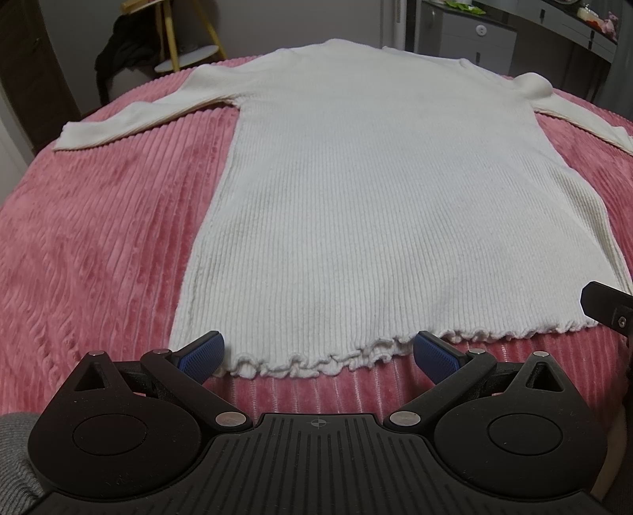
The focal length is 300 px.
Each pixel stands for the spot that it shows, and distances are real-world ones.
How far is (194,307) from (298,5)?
180.9 centimetres

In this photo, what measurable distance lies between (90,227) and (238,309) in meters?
0.193

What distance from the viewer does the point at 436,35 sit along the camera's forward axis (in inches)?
39.53

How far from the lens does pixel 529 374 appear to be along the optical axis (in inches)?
2.71

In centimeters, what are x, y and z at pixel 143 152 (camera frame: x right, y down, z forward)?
(-20.2, -12.5, 28.5)

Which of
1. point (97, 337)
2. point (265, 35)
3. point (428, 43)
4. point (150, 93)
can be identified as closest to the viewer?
point (97, 337)

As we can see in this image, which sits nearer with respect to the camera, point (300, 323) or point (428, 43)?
point (300, 323)

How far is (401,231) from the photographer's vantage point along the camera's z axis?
0.630 feet

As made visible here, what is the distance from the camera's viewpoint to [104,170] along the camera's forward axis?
0.279m

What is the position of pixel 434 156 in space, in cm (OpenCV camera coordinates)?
(10.2, -9.2, 23.6)

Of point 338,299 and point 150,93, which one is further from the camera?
point 150,93

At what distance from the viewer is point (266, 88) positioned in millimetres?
324

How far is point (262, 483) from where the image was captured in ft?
0.139

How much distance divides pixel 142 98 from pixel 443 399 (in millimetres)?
541

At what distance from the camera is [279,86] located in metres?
0.326

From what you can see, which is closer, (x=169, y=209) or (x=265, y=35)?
(x=169, y=209)

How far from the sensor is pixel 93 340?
0.160m

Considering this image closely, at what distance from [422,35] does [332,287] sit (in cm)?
161.4

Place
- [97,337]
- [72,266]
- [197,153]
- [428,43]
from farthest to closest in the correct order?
[428,43] → [197,153] → [72,266] → [97,337]

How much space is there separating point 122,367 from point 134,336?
101mm

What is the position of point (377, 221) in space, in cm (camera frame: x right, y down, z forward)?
(4.0, -2.7, 19.8)

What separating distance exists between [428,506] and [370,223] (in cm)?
17.6

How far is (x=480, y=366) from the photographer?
81 mm
